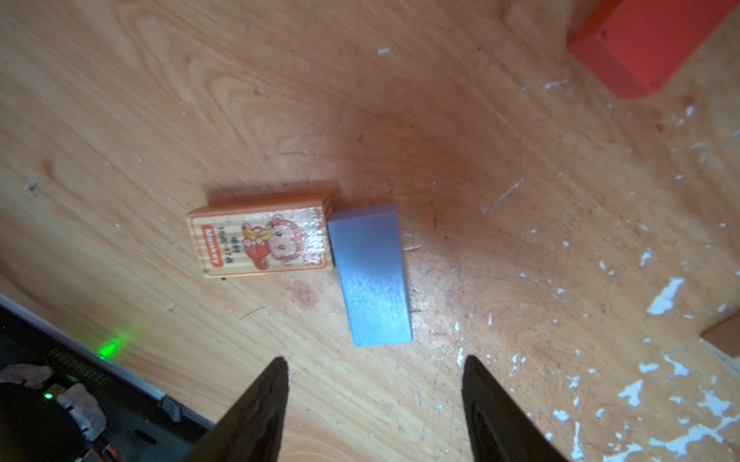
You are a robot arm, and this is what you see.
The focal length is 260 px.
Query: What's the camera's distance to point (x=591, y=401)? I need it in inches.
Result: It's 5.7 in away.
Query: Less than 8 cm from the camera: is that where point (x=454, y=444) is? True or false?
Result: False
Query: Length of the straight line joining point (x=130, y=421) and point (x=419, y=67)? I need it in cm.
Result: It's about 25.0 cm.
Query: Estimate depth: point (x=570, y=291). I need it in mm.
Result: It's 124 mm away.
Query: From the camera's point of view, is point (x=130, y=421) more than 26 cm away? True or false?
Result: False
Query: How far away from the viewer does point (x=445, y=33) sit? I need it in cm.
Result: Depth: 9.6 cm.
